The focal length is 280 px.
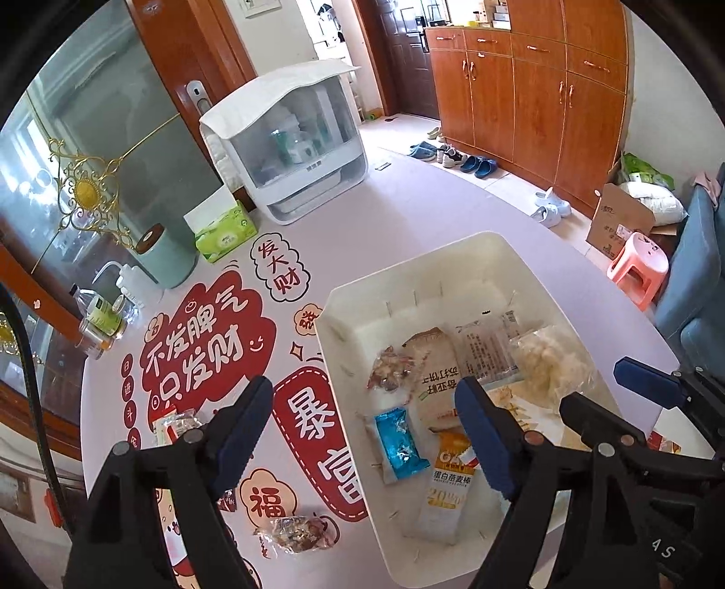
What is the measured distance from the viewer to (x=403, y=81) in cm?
222.9

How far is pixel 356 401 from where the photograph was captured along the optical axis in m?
0.29

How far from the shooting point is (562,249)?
36.1 cm

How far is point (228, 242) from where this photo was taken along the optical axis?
21.26 inches

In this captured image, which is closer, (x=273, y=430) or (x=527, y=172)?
(x=273, y=430)

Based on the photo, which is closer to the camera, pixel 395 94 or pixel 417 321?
pixel 417 321

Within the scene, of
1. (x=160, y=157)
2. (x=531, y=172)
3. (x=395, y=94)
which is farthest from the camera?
(x=395, y=94)

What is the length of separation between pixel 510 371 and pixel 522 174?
1846mm

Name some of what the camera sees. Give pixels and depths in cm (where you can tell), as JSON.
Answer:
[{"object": "table", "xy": [408, 199], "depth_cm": 50.7}, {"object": "white plastic bin", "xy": [483, 276], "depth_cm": 35.7}, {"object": "glossy blue foil wrapper", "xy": [399, 437], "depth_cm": 26.8}, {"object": "clear printed sachet", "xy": [487, 344]}, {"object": "flat tan biscuit packet", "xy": [432, 371], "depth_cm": 30.1}]

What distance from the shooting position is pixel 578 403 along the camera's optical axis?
97 millimetres

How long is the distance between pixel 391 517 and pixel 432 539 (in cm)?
5.7

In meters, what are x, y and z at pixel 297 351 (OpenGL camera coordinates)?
(-0.088, -0.062, -0.381)

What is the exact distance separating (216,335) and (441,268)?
1.239 feet

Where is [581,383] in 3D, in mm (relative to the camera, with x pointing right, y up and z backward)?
(192, -66, -179)

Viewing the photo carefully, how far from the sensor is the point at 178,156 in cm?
47.2

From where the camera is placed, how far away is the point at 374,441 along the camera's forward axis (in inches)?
10.65

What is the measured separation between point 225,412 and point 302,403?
0.27m

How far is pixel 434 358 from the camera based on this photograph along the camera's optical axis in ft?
1.00
